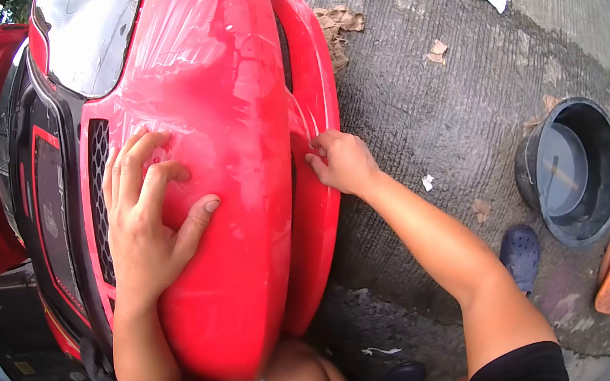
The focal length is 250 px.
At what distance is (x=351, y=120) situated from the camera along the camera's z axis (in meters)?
0.668

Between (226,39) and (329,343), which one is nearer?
(226,39)

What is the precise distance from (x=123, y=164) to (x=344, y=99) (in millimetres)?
608

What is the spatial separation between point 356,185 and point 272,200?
0.517ft

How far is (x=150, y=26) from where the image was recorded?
206 mm

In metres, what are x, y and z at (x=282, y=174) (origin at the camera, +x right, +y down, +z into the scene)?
(-0.027, -0.020, 0.301)

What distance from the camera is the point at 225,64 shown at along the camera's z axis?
0.769 ft

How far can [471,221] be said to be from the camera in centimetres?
54.3

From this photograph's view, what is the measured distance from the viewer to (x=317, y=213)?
0.491 m

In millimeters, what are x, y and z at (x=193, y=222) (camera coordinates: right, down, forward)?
(-106, 31, 222)

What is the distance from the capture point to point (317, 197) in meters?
0.489

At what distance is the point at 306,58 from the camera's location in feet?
1.475

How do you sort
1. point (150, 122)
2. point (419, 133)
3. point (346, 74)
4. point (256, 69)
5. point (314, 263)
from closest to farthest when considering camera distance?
point (150, 122) < point (256, 69) < point (314, 263) < point (419, 133) < point (346, 74)

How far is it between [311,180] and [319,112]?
132 mm

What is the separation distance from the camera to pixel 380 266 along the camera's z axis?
0.675 metres

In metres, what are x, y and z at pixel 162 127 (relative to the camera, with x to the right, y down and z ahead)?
(-0.148, -0.063, 0.222)

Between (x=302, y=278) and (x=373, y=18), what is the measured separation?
721mm

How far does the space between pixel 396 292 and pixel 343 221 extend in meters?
0.271

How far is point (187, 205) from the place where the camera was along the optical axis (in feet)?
0.784

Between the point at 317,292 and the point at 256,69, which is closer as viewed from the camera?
the point at 256,69

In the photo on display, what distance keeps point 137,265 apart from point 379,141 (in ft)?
1.988

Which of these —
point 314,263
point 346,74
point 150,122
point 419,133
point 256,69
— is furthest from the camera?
point 346,74

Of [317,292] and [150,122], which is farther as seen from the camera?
[317,292]
